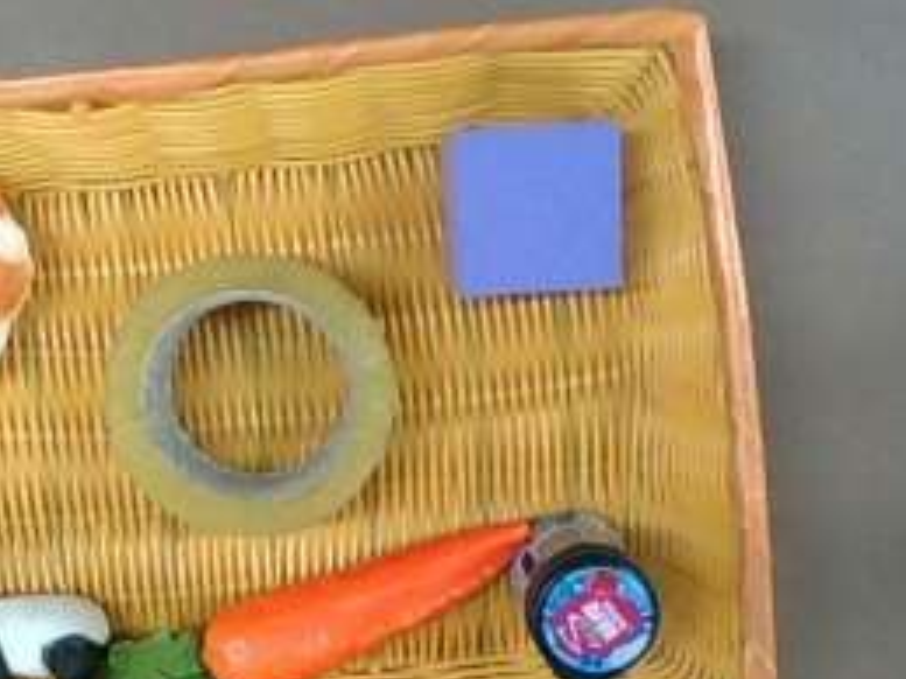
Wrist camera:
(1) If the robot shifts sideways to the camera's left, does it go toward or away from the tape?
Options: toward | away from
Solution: toward
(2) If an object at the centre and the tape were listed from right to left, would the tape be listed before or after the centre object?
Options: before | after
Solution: after
